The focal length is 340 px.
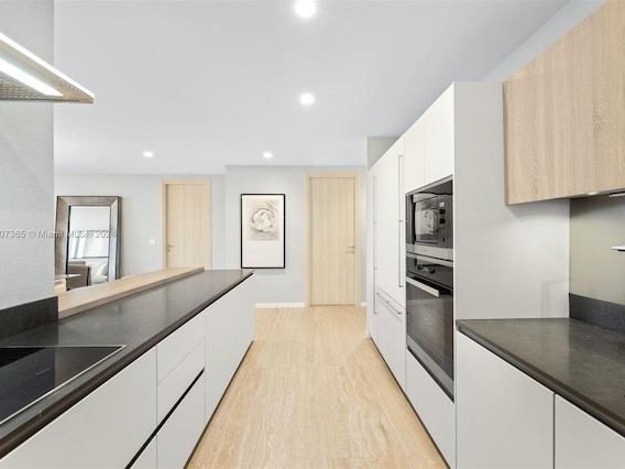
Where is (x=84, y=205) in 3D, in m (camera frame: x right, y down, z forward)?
(-4.29, -0.55, 6.59)

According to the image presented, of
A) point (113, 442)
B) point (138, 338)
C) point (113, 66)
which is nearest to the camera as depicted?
point (113, 442)

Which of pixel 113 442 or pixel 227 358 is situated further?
pixel 227 358

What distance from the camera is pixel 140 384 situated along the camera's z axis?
1.22 metres

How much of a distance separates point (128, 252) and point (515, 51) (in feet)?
22.2

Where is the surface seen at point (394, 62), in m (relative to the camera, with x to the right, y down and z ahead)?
(0.56, -1.17, 2.27)

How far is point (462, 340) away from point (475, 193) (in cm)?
70

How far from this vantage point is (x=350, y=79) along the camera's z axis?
253 centimetres

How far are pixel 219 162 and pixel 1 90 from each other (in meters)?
4.49

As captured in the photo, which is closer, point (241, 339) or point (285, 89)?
point (285, 89)

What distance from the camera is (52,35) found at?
1635 mm

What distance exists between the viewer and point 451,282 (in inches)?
65.2

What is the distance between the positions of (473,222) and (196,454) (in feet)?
6.44

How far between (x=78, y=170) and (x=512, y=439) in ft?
24.3

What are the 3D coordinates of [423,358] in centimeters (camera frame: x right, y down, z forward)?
(68, 76, 205)

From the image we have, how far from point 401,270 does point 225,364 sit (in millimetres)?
1494

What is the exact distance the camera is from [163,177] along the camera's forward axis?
665 cm

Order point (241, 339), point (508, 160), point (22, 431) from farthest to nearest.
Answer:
point (241, 339)
point (508, 160)
point (22, 431)

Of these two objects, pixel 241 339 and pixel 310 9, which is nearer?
pixel 310 9

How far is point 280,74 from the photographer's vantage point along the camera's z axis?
2.46 m

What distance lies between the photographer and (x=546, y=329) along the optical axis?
4.69ft

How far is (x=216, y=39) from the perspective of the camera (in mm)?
2037

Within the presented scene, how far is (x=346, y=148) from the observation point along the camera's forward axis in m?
4.52
